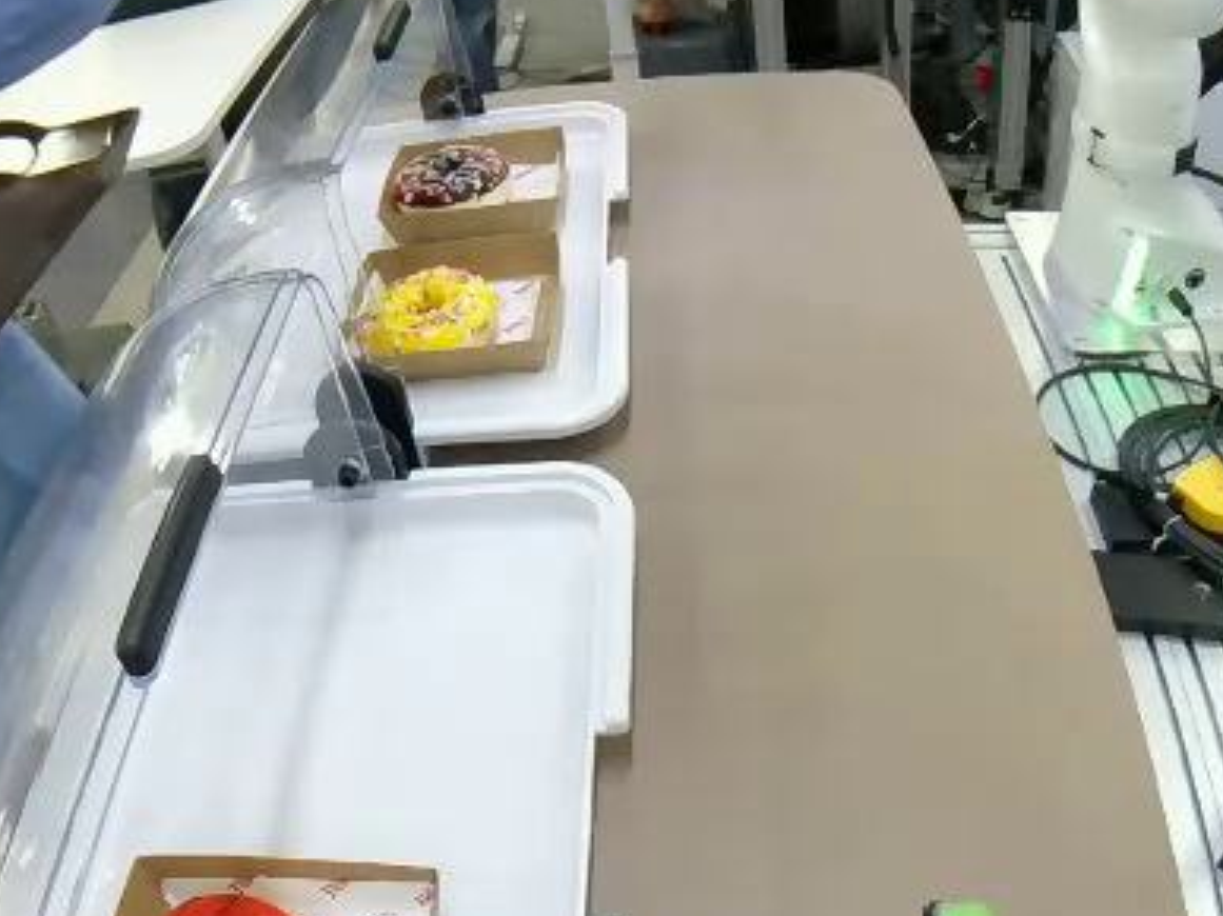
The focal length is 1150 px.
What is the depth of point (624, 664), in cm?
55.3
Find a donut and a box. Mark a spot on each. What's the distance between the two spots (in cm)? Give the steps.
Donut: pixel (447, 178), depth ≈ 90.9 cm
Box: pixel (523, 203), depth ≈ 85.9 cm
Difference across the image ≈ 7.5 cm
Depth difference = 90.9 − 85.9 = 5.0 cm
Distance = √(difference across the image² + depth difference²) = √(7.5² + 5.0²) = 9.0 cm
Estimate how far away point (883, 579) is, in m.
0.61
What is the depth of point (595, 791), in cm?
52.1
